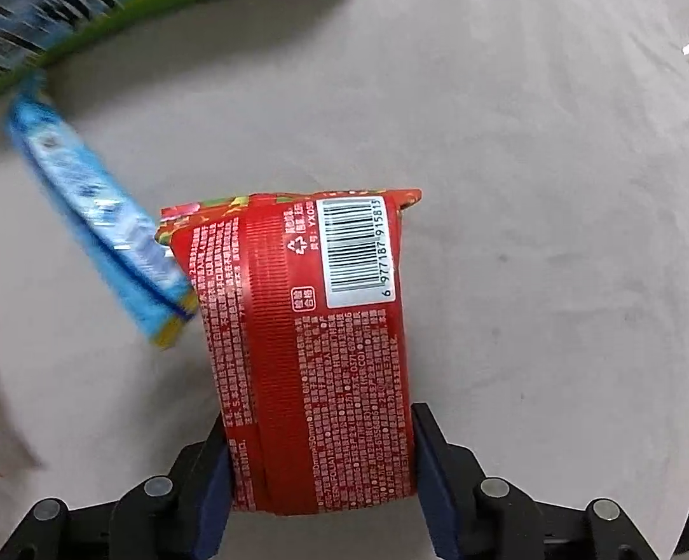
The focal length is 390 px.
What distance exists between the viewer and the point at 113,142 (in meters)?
0.129

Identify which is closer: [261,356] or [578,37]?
[261,356]

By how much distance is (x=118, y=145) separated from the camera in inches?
5.08

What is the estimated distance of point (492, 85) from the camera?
0.122 meters

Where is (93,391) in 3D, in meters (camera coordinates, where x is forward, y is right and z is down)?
(0.134, -0.104, 0.045)

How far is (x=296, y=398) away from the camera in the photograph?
0.288ft

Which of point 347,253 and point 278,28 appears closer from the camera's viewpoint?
point 347,253

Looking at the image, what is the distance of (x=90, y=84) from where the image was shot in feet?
0.421

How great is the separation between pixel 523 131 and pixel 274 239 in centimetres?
9.7

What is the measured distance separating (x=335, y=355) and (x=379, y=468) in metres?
0.031

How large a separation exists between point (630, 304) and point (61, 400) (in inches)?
9.49

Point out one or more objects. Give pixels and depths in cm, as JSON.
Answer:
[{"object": "red packet", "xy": [316, 349], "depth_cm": 8.8}]

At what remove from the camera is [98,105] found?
0.129 metres

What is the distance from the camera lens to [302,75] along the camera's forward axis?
0.126 metres

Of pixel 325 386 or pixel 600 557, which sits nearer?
pixel 600 557

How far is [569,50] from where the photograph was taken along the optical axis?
4.69 inches

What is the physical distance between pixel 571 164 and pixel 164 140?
0.149m

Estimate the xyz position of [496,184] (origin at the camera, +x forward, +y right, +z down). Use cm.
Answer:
(12.4, 5.2, -3.3)
